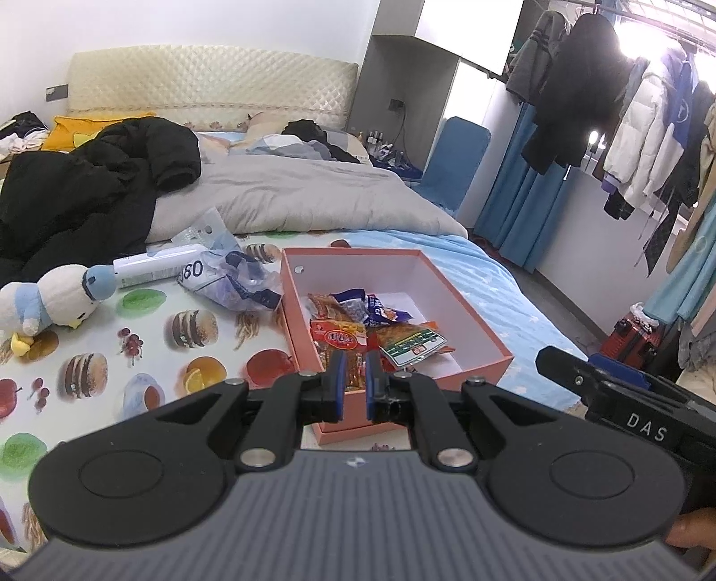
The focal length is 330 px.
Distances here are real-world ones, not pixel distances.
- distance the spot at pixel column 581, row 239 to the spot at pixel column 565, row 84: 130.8 cm
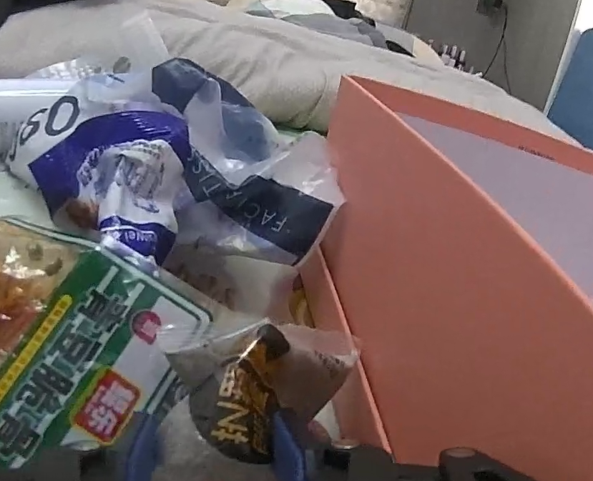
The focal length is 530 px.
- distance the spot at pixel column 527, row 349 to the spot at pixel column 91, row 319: 14.0 cm
